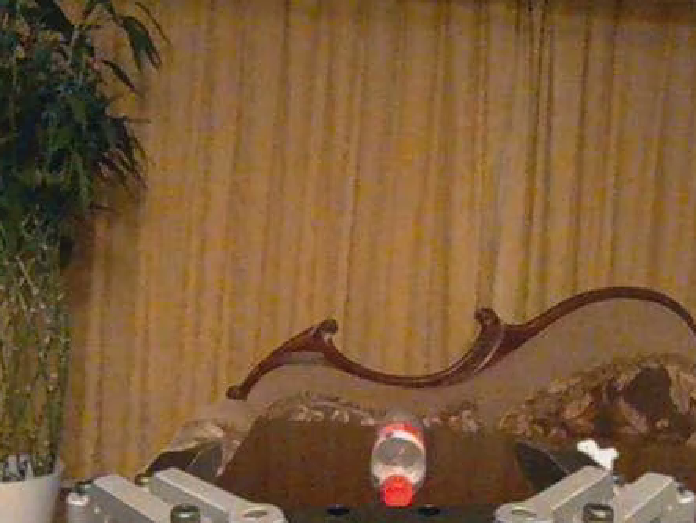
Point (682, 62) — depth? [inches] 108.6 in
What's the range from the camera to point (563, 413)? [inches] 74.2 in
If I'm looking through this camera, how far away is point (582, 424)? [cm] 186.6 cm
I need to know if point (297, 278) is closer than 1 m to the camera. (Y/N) N
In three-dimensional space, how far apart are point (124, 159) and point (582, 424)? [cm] 193.2 cm
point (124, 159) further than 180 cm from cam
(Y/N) Y
